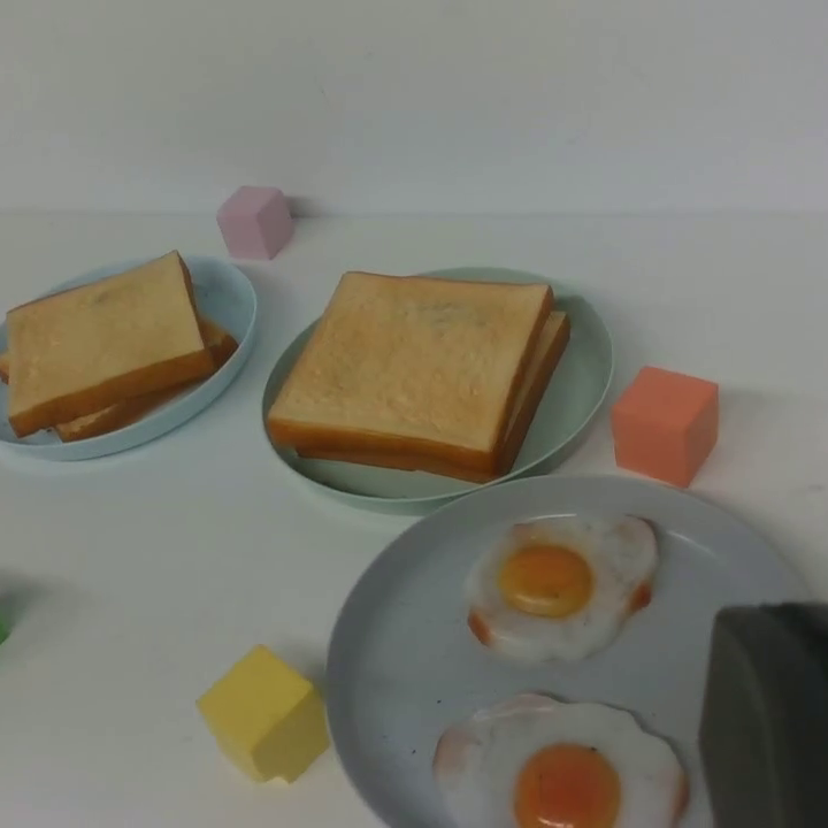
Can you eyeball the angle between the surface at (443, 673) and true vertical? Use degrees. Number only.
89
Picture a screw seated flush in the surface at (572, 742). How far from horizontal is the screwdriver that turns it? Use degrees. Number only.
82
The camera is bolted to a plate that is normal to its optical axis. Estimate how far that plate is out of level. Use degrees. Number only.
50
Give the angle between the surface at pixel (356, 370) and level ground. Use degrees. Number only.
8
